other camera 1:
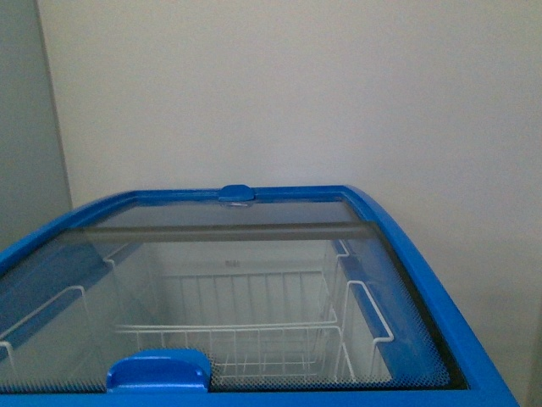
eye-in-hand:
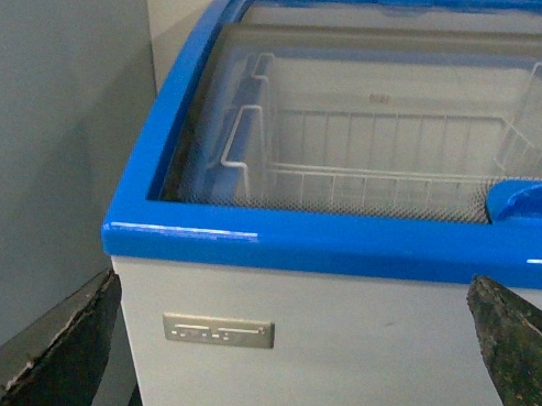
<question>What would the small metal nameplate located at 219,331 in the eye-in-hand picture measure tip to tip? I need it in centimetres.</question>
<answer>7.0 cm</answer>
